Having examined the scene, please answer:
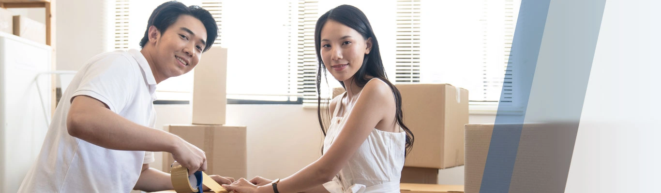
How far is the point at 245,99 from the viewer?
3045mm

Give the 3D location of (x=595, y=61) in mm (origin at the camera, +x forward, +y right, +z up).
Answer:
(500, 282, 38)

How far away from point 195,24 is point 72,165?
47cm

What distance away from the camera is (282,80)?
9.93 ft

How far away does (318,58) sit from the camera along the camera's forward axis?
1.46m

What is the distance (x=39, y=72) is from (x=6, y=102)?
273 mm

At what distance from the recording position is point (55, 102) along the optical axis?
2.69m

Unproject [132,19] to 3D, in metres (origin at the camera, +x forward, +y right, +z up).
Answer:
(3.10, -1.31, 0.51)

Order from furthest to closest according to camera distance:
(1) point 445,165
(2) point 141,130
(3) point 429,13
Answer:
(3) point 429,13
(1) point 445,165
(2) point 141,130

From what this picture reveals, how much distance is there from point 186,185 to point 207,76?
1.49 m

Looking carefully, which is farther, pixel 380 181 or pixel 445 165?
pixel 445 165

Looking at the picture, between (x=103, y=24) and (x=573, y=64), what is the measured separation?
10.2ft

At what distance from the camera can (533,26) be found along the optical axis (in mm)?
647

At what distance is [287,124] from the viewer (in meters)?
2.94

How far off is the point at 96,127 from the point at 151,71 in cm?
37

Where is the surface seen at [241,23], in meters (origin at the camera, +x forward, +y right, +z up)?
(3.04, -0.58, 0.47)

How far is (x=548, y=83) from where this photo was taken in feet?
2.00

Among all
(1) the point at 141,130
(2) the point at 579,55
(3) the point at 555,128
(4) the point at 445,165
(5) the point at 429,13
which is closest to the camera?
(2) the point at 579,55

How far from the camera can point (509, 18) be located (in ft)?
9.22

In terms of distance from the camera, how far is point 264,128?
2.95 meters

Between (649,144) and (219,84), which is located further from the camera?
(219,84)

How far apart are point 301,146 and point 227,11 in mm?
999

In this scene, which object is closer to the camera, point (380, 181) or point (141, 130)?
point (141, 130)
